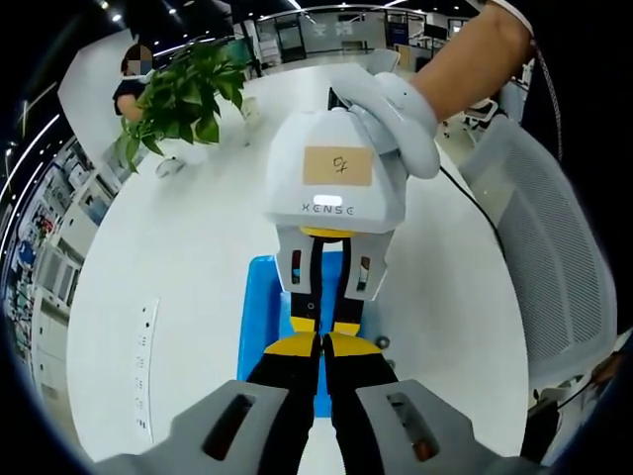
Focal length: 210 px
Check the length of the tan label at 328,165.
Around 2.6 centimetres.
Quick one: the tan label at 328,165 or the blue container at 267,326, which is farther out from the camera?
The blue container.
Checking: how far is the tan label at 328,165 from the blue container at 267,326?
Around 21.3 centimetres.
